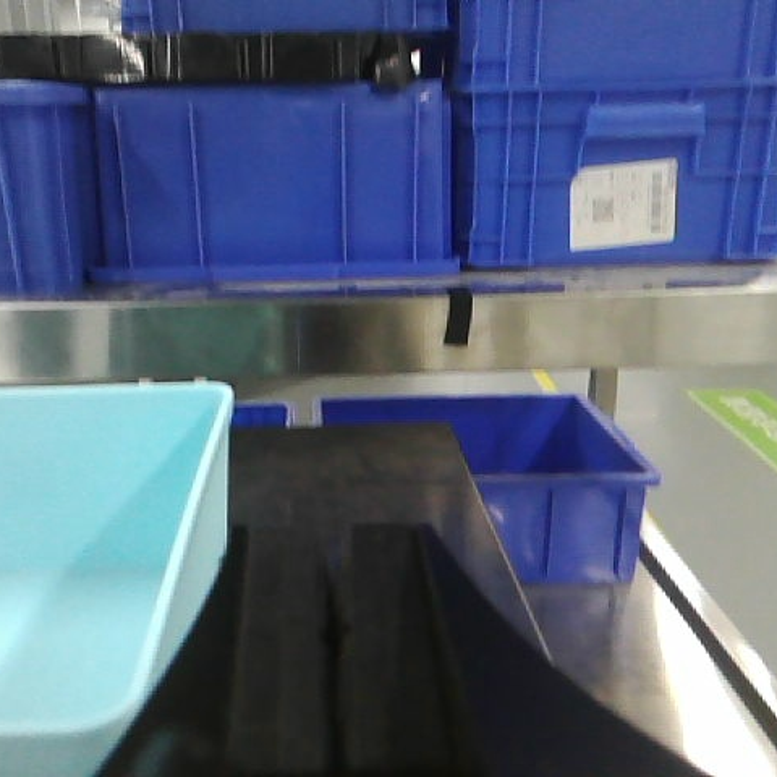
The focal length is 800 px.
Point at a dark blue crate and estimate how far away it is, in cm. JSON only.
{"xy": [254, 182], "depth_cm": 75.0}
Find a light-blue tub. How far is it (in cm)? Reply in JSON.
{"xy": [28, 538], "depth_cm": 42.0}
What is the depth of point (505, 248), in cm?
78.2
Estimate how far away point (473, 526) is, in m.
0.488
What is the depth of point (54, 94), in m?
0.643
